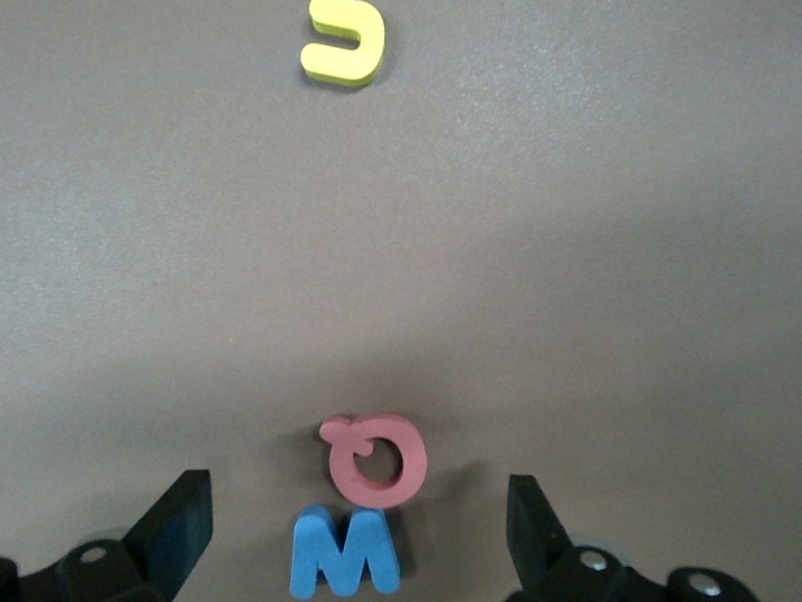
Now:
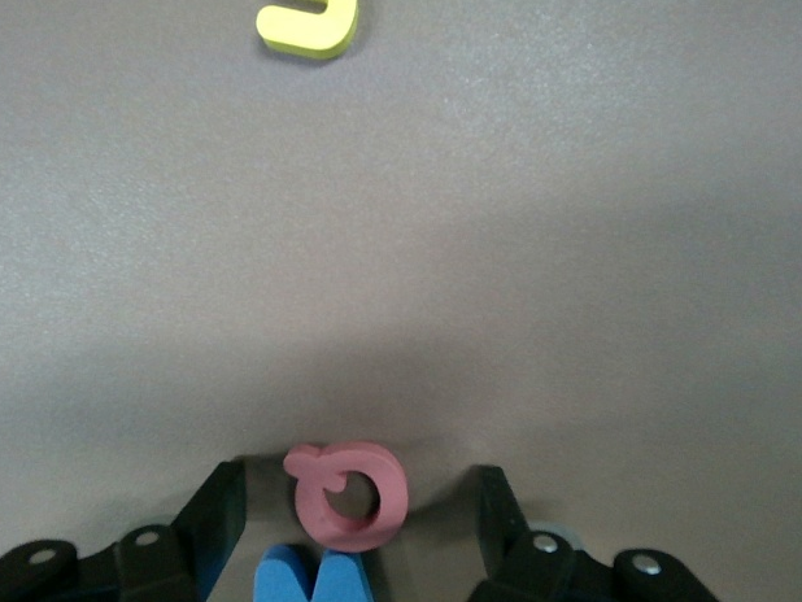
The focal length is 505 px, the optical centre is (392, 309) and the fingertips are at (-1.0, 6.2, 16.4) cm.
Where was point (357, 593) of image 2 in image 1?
[382, 545]
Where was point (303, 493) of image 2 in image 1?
[336, 457]
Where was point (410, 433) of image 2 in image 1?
[429, 407]
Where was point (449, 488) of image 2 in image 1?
[465, 456]
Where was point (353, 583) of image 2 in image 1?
[379, 536]
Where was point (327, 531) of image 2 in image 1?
[357, 490]
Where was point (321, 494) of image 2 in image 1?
[351, 458]
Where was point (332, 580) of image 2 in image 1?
[361, 534]
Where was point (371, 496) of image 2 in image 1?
[395, 459]
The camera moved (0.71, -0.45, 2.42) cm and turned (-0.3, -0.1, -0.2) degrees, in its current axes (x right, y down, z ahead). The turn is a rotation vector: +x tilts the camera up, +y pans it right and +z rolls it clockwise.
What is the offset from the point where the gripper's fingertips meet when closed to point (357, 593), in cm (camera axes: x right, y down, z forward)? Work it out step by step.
In image 1: (382, 545)
Lens distortion: small
Without the rotation = (382, 545) rotated by (0.3, 0.1, 0.2) degrees = (382, 542)
Shift in y = 542 - 593 = -51 px
Pixels from centre = 542 - 309 = 233 px
Depth = (focal length * move down - pixels from centre * move ahead) / shift = (505 * (-0.45) - 233 * 2.42) / (-51) = (-227.25 - 563.86) / (-51) = -791.11 / (-51) = 15.5 cm
Right of the camera = (x - centre x) * depth / focal length = (357 - 392) * 15.5 / 505 = -1.1 cm
Down from the camera = (y - centre y) * depth / focal length = (593 - 309) * 15.5 / 505 = 8.7 cm
From the fingertips = (right, down, depth) - fingertips = (-1.1, 8.7, 15.5) - (-1.0, 6.2, 16.4) = (-0.1, 2.5, -0.9) cm
Between the fingers? no
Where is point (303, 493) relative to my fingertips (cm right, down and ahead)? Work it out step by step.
In image 1: (336, 457)
Lens distortion: small
Without the rotation = (336, 457) rotated by (0.3, 0.1, 0.2) degrees = (336, 454)
Shift in y = 454 - 493 = -39 px
Pixels from centre = 454 - 309 = 145 px
Depth = (focal length * move down - pixels from centre * move ahead) / shift = (505 * (-0.45) - 145 * 2.42) / (-39) = (-227.25 - 350.9) / (-39) = -578.15 / (-39) = 14.8 cm
Right of the camera = (x - centre x) * depth / focal length = (303 - 392) * 14.8 / 505 = -2.6 cm
Down from the camera = (y - centre y) * depth / focal length = (493 - 309) * 14.8 / 505 = 5.4 cm
From the fingertips = (right, down, depth) - fingertips = (-2.6, 5.4, 14.8) - (-1.0, 6.2, 16.4) = (-1.6, -0.8, -1.6) cm
Between the fingers? yes
